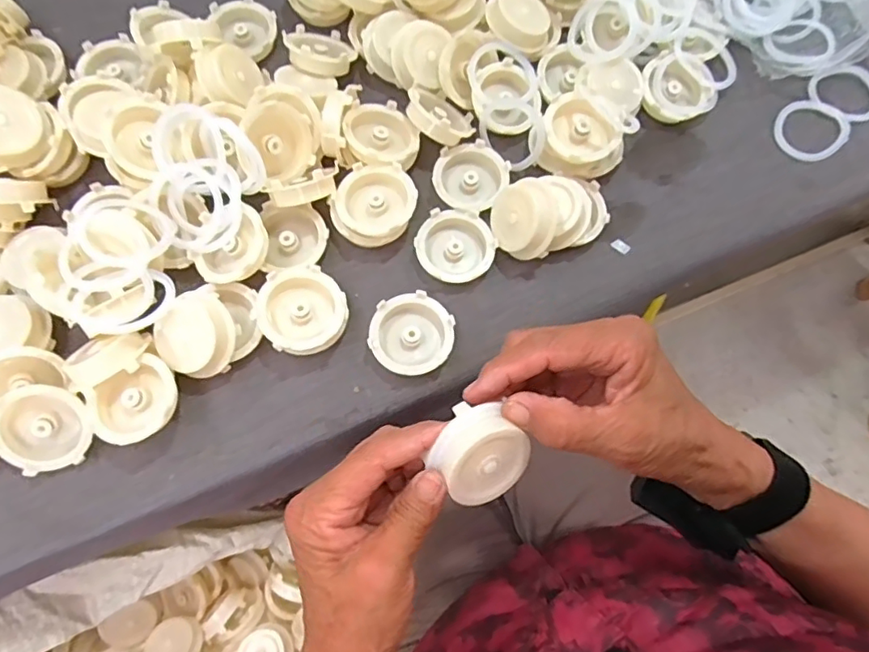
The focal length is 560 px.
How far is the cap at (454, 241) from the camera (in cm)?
42.9
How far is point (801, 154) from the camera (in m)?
0.468
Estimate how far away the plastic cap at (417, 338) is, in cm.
40.4
